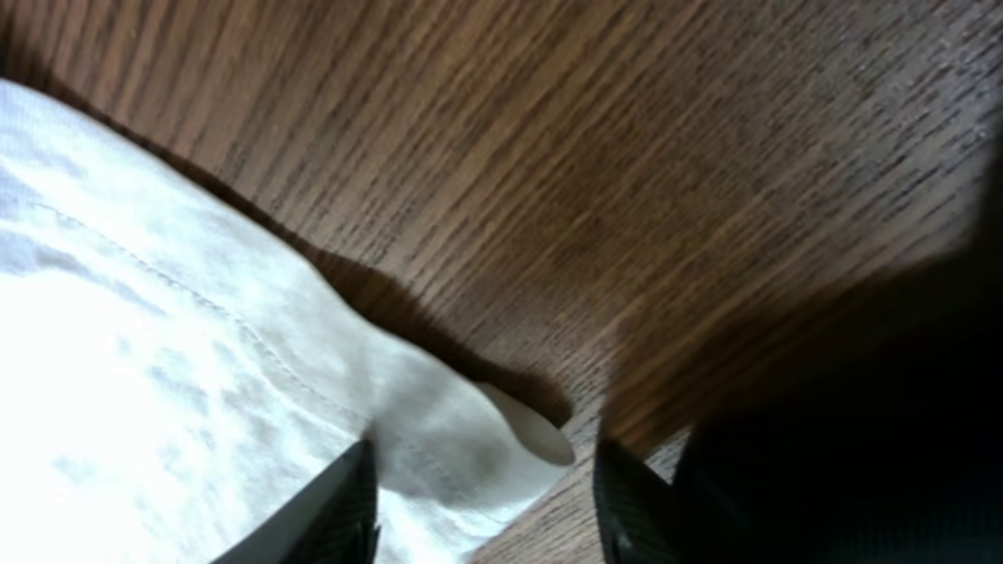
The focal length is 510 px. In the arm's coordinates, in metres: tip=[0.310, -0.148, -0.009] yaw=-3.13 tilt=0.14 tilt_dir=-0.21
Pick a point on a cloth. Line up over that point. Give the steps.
Cloth: pixel (199, 375)
Spot straight below the gripper: (495, 466)
Gap right in the image: about -0.061 m
Gap up in the image: about 0.012 m
Image right, in the arm's axes = (cos(yaw), sin(yaw)) = (cos(-3.13), sin(-3.13)) = (-1.000, -0.012)
Image up, in the arm's axes = (-sin(yaw), cos(yaw)) = (0.012, -1.000)
Move = gap right * image right + gap up * image up = -0.061 * (-1.000, -0.012) + 0.012 * (0.012, -1.000) = (0.061, -0.011) m
Target = tip + move = (0.310, -0.148) + (0.061, -0.011) = (0.371, -0.159) m
Length of the move = sqrt(0.061^2 + (-0.011)^2) = 0.062 m
Lined up already (within 0.02 m)? 0.062 >= 0.02, so no
